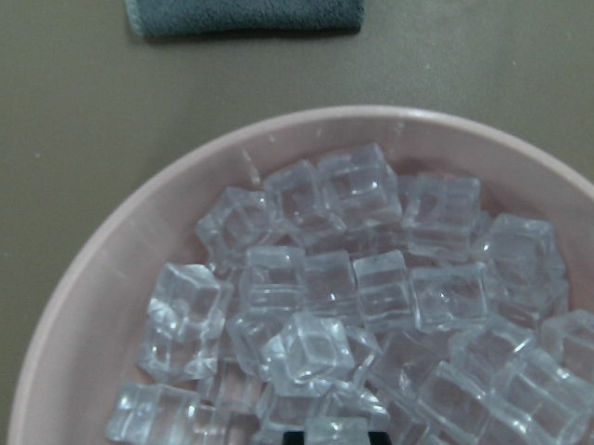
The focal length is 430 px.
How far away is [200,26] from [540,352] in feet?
0.691

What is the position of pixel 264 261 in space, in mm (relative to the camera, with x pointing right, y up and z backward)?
(-12, -14, -155)

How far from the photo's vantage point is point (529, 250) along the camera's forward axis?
14.5 cm

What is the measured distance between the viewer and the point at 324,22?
0.730 feet

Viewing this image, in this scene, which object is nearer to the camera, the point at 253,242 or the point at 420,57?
the point at 253,242

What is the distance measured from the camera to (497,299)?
149 mm

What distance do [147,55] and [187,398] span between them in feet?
0.571

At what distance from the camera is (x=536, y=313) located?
0.147 m

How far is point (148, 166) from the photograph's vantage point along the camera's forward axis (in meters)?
0.224

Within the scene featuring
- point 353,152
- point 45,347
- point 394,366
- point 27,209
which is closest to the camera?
point 45,347

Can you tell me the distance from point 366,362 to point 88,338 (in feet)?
0.321

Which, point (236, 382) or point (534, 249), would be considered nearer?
point (534, 249)

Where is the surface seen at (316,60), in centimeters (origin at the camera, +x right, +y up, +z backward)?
(1.0, 8.6, -22.9)

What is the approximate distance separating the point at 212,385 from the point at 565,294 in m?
0.132

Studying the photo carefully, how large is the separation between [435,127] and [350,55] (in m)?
0.121

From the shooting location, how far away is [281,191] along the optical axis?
151 millimetres

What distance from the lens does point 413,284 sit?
0.155 meters

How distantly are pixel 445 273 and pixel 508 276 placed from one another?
21 millimetres

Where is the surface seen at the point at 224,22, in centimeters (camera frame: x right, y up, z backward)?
(-3.7, 10.3, -22.1)

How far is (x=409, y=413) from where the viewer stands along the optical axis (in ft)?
0.530

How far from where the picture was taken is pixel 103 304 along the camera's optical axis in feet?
0.452

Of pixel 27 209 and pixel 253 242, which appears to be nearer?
pixel 253 242

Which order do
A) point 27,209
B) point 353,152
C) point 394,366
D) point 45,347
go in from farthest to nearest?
point 27,209 → point 394,366 → point 353,152 → point 45,347
